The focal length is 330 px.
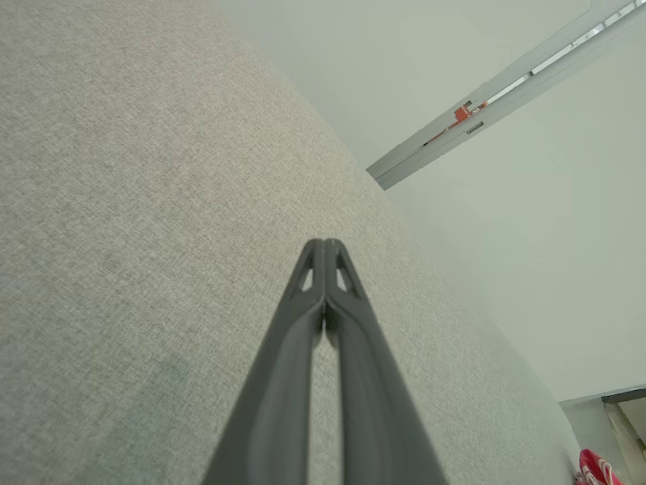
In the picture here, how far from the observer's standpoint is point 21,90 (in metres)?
0.151

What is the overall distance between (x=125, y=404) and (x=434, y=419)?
0.235m

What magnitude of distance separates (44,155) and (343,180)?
259 mm

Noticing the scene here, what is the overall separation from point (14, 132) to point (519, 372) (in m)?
0.618

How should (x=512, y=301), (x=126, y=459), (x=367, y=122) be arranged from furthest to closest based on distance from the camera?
(x=512, y=301)
(x=367, y=122)
(x=126, y=459)

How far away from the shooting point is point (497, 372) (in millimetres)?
424

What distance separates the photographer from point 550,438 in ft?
1.556

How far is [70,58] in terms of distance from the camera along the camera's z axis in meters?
0.179

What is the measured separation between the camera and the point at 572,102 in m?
0.592

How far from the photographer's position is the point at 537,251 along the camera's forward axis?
78.0 centimetres

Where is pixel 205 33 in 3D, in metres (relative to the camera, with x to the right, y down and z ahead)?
(-0.111, -0.199, 0.300)

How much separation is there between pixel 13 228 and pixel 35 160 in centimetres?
3.6

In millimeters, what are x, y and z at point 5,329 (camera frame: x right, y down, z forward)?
(-116, 32, 114)

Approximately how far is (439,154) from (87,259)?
69.5cm

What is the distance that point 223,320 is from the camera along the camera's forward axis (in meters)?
0.176

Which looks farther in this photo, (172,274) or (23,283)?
(172,274)

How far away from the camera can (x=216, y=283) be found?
7.18 inches

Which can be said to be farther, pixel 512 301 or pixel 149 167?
pixel 512 301

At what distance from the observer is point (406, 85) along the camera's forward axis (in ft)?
2.108

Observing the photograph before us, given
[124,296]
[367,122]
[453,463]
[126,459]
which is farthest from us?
[367,122]

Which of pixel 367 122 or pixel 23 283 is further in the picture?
pixel 367 122

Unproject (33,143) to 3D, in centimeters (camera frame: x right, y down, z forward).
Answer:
(-13.5, -4.6, 14.5)

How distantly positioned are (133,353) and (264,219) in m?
0.119
